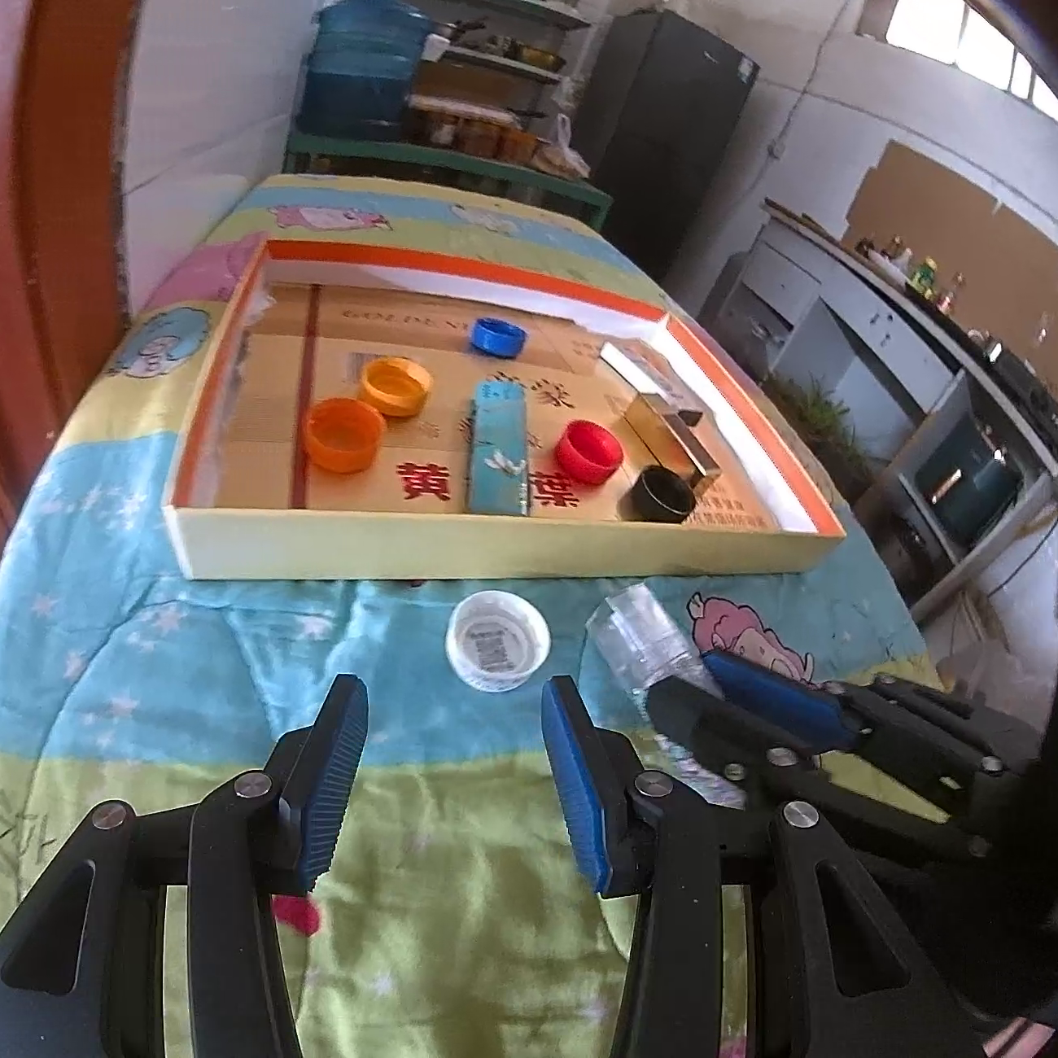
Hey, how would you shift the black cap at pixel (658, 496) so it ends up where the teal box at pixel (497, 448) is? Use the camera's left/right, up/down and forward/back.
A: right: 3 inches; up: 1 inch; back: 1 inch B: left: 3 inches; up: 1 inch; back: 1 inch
B
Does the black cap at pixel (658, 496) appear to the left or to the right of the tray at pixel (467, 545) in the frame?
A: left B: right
B
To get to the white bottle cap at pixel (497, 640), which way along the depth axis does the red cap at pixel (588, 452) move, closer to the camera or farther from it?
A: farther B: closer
B
